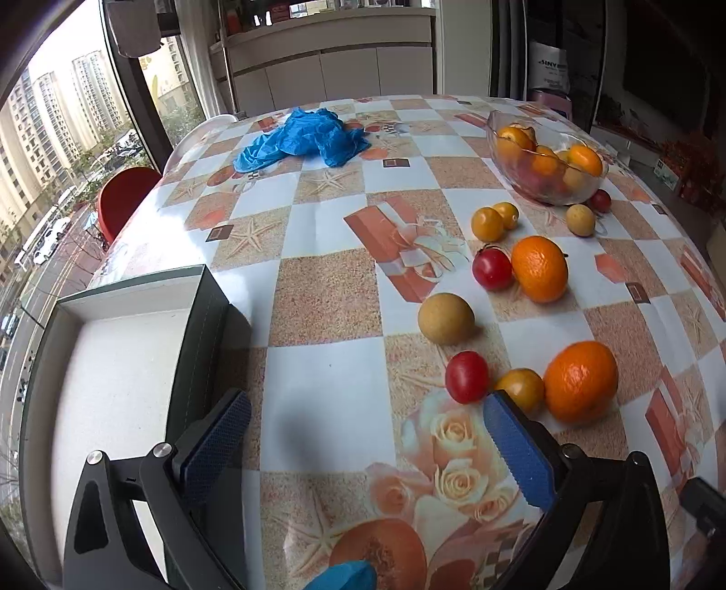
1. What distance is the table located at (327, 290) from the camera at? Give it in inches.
approx. 6.4 inches
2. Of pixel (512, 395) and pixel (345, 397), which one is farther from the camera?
pixel (345, 397)
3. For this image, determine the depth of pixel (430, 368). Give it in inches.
approx. 5.1 inches
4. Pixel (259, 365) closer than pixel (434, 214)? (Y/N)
Y
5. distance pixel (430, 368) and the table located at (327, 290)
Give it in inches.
approx. 2.9 inches
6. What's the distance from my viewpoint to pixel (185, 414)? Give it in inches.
approx. 4.0 inches
